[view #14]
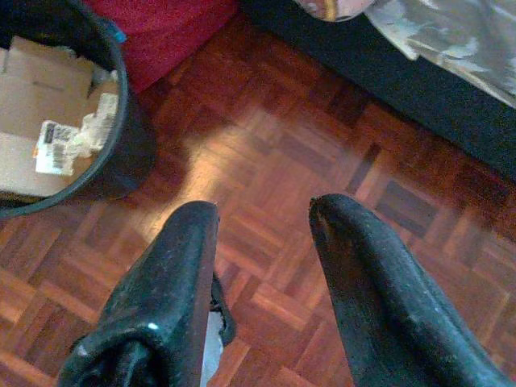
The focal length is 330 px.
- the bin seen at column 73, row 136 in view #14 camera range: 53.7 cm
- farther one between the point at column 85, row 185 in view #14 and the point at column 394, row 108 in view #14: The point at column 394, row 108 in view #14
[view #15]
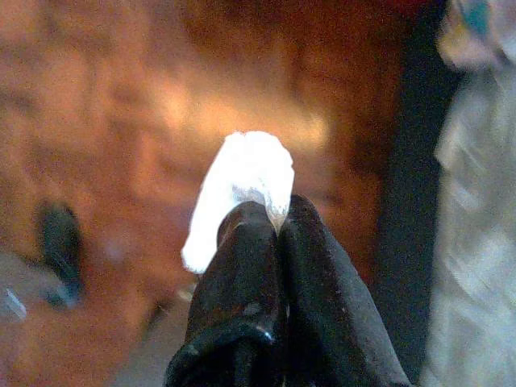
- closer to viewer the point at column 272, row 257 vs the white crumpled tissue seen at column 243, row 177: The point at column 272, row 257
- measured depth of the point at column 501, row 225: 34.7 cm
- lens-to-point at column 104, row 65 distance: 65.6 cm
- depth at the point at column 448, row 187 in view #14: 72.4 cm
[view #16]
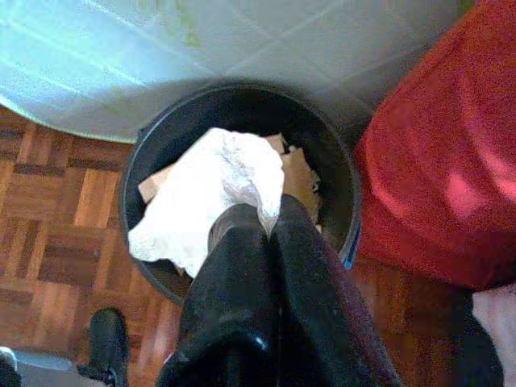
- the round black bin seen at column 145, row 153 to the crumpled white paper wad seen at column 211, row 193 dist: 35.2 cm
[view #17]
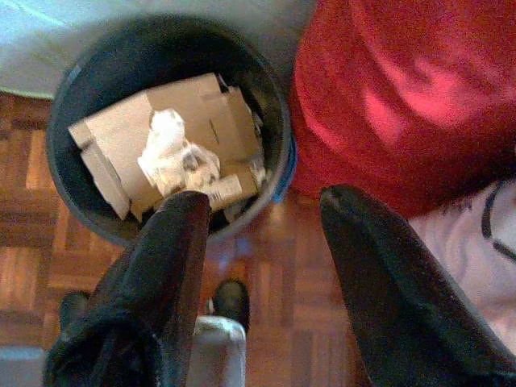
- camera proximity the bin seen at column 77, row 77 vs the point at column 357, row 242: The point at column 357, row 242
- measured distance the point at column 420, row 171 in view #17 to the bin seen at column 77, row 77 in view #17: 43.7 cm
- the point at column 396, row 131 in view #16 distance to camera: 31.7 cm
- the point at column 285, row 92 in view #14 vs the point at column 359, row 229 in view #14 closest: The point at column 359, row 229 in view #14
